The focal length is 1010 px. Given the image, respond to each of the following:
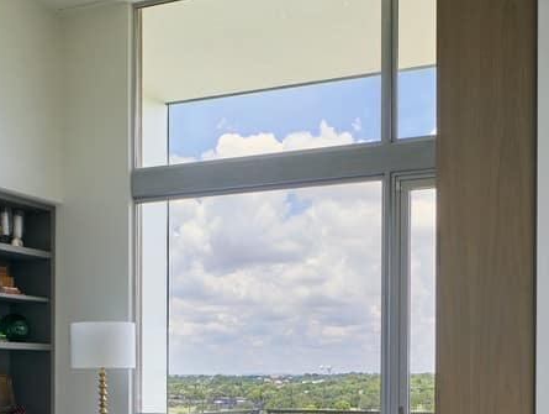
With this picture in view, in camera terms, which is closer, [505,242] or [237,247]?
[505,242]

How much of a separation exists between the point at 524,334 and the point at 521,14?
95cm

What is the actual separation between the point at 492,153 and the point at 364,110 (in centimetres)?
423

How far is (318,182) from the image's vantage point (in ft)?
24.1

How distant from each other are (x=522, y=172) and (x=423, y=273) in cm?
396

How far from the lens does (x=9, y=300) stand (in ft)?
25.6

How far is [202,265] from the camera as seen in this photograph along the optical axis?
25.5ft

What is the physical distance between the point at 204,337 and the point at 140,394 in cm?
70

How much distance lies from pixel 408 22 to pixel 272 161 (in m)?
1.36

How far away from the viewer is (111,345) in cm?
699

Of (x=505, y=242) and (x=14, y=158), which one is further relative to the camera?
(x=14, y=158)

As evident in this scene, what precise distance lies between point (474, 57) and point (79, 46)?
5496 millimetres

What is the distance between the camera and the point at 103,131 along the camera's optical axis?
7957mm

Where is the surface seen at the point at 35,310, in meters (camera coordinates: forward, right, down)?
(7.92, -1.92, 0.83)

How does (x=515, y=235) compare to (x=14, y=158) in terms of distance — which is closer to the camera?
(x=515, y=235)

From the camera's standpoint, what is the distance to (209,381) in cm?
760

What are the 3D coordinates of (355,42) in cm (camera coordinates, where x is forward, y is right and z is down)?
(740, 57, -117)

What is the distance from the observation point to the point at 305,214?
745 centimetres

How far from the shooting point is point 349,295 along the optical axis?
7.20m

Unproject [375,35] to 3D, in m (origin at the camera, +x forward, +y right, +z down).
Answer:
(7.32, 0.70, -1.21)

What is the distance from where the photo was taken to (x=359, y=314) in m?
7.16
